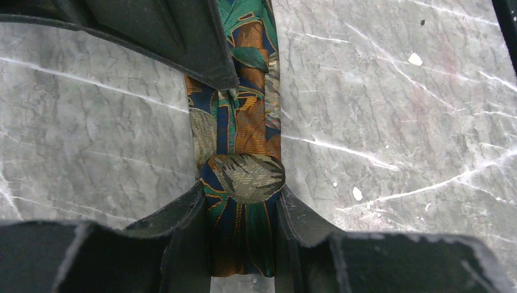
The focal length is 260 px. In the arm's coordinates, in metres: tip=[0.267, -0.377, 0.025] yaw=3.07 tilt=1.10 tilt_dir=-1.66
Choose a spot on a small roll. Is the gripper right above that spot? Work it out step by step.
Small roll: pixel (247, 177)
Spot straight below the gripper: (247, 179)
Offset right in the picture ≈ 0.000 m
Offset up in the picture ≈ -0.002 m
Picture right, in the arm's axes = (cos(yaw), sin(yaw)) = (cos(3.07), sin(3.07)) = (-0.997, 0.072)
Picture up, in the arm's axes = (-sin(yaw), cos(yaw)) = (-0.072, -0.997)
Move = offset right × picture right + offset up × picture up = 0.000 × (-0.997, 0.072) + (-0.002) × (-0.072, -0.997) = (0.000, 0.002) m
Target = tip + move = (0.267, -0.377) + (0.000, 0.002) = (0.267, -0.375) m
Length of the move = √(0.000² + 0.002²) = 0.002 m
Lined up (within 0.02 m)? 0.002 < 0.02, so yes
